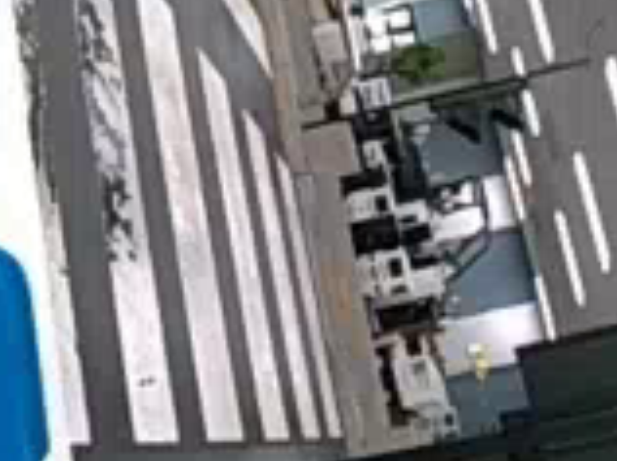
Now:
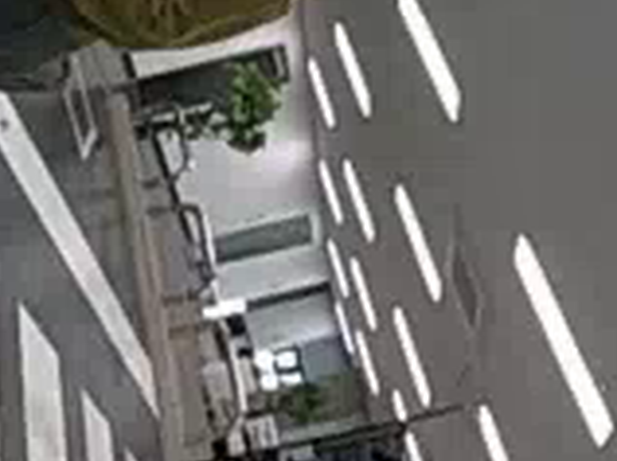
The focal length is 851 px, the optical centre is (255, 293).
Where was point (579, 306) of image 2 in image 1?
out of view
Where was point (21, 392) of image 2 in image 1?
[142, 48]
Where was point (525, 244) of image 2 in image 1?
out of view
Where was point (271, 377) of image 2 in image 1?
[382, 38]
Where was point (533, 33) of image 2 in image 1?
out of view
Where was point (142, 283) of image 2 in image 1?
out of view
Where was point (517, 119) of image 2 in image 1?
out of view
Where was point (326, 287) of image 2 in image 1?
out of view
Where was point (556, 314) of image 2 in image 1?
out of view
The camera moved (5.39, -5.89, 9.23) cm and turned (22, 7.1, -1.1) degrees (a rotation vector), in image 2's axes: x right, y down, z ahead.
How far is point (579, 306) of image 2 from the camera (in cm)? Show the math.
In image 1: out of view, so can't triangulate
Depth by eye ≈ 444.2 cm
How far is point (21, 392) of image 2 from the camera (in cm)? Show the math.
In image 1: (142, 48)
Lens distortion: small
Corrected for the turn = (142, 48) rotated by (-22, -7.1, 1.1) degrees = (39, 377)
Disparity in x = 39 - 21 = 18 px
Pixels from centre = 39 - 255 = -216 px
Depth = (focal length * move right - pixels from centre * move ahead) / disparity = (851 * 5.39 - (-216) * 9.23) / 18 = (4586.89 - (-1993.68)) / 18 = 6580.57 / 18 = 365.6 cm
